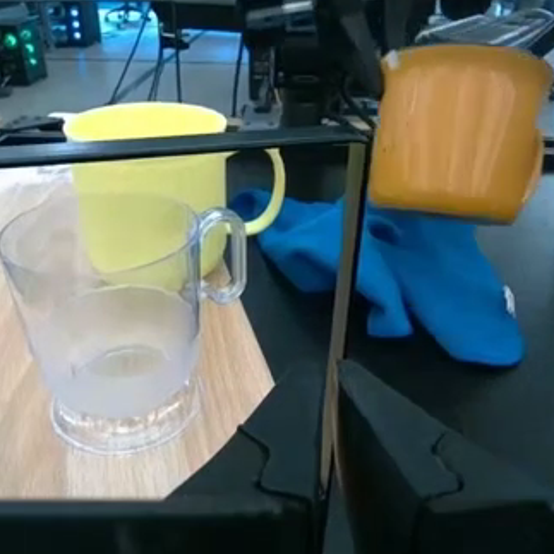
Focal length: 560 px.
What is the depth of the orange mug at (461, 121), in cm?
30.0
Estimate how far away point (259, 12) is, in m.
0.385
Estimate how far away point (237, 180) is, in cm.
61.4
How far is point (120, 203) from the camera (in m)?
0.232
